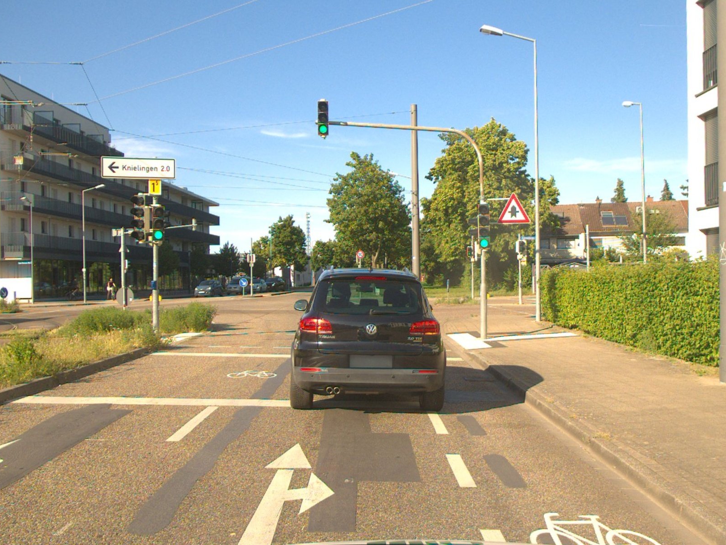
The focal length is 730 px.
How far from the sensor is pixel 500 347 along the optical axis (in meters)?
16.0

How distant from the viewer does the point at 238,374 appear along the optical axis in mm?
11871

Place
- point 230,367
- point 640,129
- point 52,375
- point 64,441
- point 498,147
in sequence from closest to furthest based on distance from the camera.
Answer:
point 64,441, point 52,375, point 230,367, point 640,129, point 498,147

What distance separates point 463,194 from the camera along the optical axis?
167 ft

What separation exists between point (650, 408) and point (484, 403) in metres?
2.13

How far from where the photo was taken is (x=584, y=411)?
26.3 feet

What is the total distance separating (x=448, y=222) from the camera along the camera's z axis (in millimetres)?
49426

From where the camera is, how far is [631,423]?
7.35m

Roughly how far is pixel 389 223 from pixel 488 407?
6095 centimetres

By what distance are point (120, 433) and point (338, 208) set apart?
6276cm

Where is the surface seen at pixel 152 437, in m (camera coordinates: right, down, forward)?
(-2.04, 1.52, 7.18)

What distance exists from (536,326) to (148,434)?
15.3m

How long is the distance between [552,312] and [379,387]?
14338 mm

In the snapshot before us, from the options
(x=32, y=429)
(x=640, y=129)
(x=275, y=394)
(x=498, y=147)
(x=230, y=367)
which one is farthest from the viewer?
(x=498, y=147)

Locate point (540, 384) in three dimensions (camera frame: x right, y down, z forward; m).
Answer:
(2.47, 1.48, 10.14)

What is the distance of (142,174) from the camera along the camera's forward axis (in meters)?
18.4

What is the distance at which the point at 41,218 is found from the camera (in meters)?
61.6

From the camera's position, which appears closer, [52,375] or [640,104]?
[52,375]

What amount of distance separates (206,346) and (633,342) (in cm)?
917

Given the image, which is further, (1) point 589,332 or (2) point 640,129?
(2) point 640,129

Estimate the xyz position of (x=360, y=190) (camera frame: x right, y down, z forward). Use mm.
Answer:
(-221, -7120, 66579)

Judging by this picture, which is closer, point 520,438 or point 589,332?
point 520,438

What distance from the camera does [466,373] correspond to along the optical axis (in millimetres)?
12433
